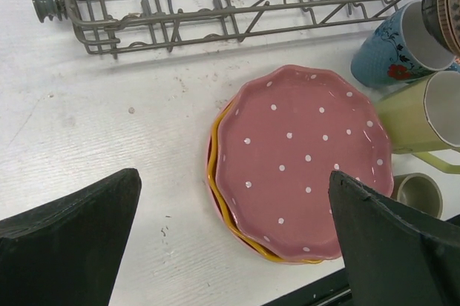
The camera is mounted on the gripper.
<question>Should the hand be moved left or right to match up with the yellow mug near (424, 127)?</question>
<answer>Right</answer>
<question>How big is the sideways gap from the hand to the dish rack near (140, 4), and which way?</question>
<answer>Left by 4.5 inches</answer>
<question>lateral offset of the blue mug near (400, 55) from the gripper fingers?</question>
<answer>Right by 6.7 inches</answer>
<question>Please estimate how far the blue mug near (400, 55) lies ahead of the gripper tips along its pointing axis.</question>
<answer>8.2 inches</answer>
